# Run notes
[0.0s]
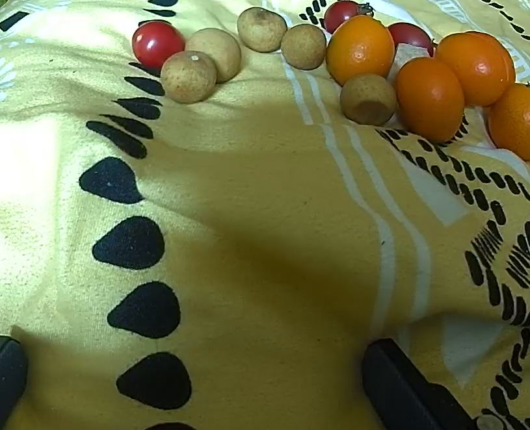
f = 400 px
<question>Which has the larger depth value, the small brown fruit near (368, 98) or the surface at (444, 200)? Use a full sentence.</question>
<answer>As for the small brown fruit near (368, 98) and the surface at (444, 200), the farther away is the small brown fruit near (368, 98).</answer>
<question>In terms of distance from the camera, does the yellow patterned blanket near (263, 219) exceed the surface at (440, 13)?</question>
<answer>No.</answer>
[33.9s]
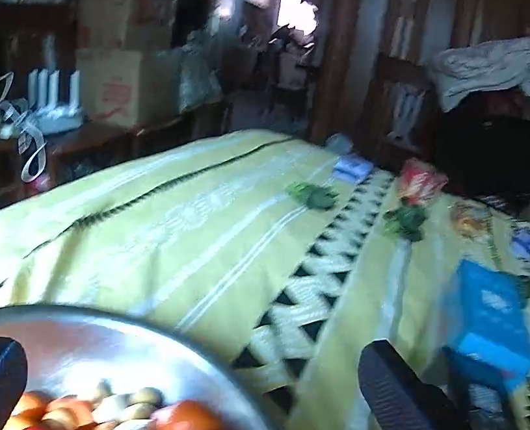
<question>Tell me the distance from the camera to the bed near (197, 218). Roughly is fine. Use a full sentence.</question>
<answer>From the viewpoint of this photo, the bed near (197, 218) is 660 mm away.</answer>
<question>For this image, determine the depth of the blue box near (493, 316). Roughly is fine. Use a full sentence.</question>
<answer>The estimated depth of the blue box near (493, 316) from the camera is 331 mm.</answer>
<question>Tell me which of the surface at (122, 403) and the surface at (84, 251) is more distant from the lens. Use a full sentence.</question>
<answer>Of the pair the surface at (122, 403) and the surface at (84, 251), the one farther out is the surface at (84, 251).</answer>
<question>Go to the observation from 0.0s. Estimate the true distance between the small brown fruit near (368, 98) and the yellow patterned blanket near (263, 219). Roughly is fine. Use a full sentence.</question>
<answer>The actual distance between the small brown fruit near (368, 98) and the yellow patterned blanket near (263, 219) is close to 96 mm.</answer>
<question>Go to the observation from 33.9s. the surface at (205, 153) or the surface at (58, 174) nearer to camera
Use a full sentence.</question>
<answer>From the camera's viewpoint, the closer of the surface at (205, 153) and the surface at (58, 174) is the surface at (205, 153).</answer>
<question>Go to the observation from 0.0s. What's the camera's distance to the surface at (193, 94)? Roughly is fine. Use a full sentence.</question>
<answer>The camera is separated from the surface at (193, 94) by 153 mm.</answer>
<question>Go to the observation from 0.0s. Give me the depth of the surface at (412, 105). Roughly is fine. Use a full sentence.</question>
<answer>The distance from the camera to the surface at (412, 105) is 161 mm.</answer>
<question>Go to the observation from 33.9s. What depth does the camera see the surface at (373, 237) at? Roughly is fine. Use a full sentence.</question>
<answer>The surface at (373, 237) lies at roughly 794 mm from the camera.</answer>
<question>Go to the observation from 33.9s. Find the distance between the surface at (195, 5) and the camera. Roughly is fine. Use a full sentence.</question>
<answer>In camera coordinates, the surface at (195, 5) has a depth of 1926 mm.</answer>
